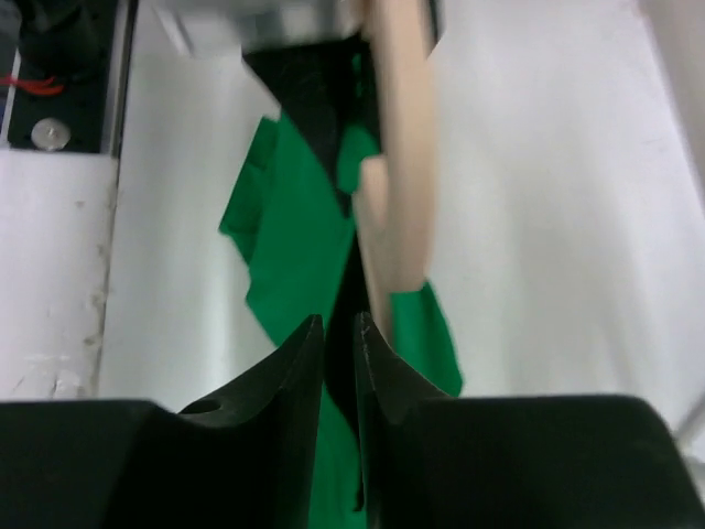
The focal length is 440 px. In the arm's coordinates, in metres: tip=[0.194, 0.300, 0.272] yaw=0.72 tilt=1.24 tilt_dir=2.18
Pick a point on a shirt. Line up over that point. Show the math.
Shirt: at (289, 254)
Where the gripper would land: (339, 323)
Offset right in the image ≈ 0.005 m (as if seen from straight overhead; perspective puts the point's pixel left of the landing spot)
Offset up in the image ≈ 0.098 m
Image right, in the arm's axes = (cos(yaw), sin(yaw)) = (cos(0.72), sin(0.72)) = (0.752, 0.659)
Image up, in the arm's axes = (-sin(yaw), cos(yaw)) = (-0.659, 0.752)
Move = offset right × image right + offset up × image up = 0.005 × (0.752, 0.659) + 0.098 × (-0.659, 0.752) = (-0.061, 0.077) m
Target = tip + move = (0.194, 0.300) + (-0.061, 0.077) = (0.133, 0.377) m
Length of the move = √((-0.061)² + 0.077²) = 0.098 m
Lined up before moving (within 0.02 m)? 0.098 ≥ 0.02, so no
